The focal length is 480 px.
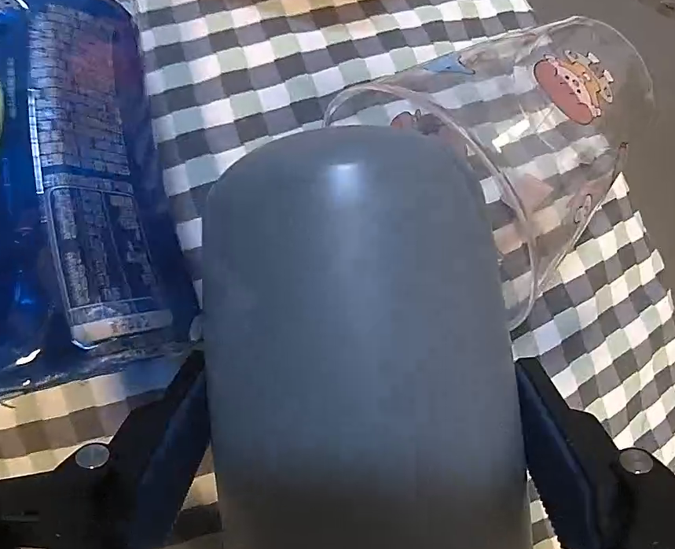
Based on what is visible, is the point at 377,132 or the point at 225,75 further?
the point at 225,75

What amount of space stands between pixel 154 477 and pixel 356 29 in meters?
0.16

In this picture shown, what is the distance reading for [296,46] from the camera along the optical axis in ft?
0.53

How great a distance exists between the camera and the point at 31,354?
7.4 centimetres

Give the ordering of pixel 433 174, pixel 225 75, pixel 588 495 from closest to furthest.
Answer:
pixel 588 495, pixel 433 174, pixel 225 75

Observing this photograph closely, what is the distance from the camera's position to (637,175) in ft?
1.43

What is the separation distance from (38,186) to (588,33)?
152 millimetres

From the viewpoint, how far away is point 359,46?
0.17 metres

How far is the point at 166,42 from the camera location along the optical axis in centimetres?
15.4

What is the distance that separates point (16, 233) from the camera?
7.6 centimetres

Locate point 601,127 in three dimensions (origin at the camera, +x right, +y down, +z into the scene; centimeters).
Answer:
(6.8, -3.7, 10.8)

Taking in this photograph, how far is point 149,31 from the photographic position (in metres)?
0.15

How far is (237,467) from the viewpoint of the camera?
8.7cm

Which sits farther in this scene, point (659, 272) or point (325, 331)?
point (659, 272)

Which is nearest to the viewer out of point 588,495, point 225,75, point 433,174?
point 588,495

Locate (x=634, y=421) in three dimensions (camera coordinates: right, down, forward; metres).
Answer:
(0.116, 0.061, 0.160)

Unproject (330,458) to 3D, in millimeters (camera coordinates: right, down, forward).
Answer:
(-1, 31, 78)

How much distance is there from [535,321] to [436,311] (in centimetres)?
9.1

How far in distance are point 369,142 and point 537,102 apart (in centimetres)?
4.8

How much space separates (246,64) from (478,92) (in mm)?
90

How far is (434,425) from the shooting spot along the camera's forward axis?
0.260ft

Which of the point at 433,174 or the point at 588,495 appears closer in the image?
the point at 588,495
